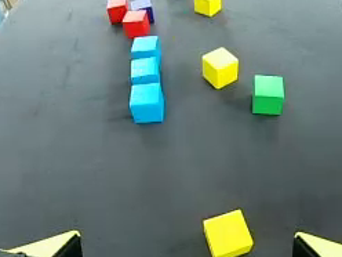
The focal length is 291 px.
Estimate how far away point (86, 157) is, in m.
0.290
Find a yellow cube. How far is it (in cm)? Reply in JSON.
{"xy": [228, 238], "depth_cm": 20.4}
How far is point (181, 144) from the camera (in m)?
0.290
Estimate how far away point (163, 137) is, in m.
0.297
